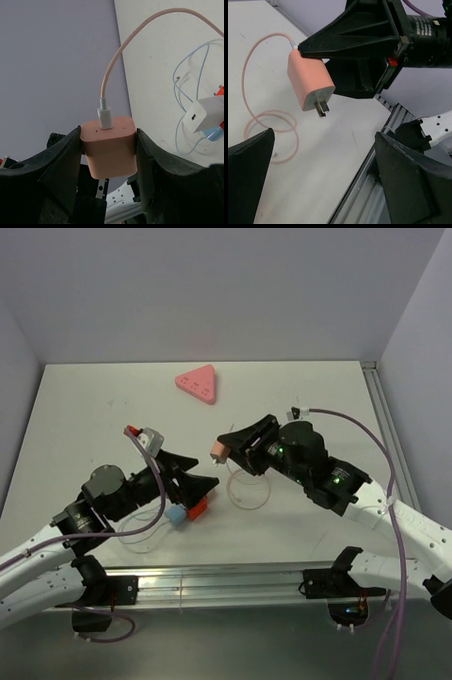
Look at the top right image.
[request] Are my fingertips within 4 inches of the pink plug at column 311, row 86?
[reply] yes
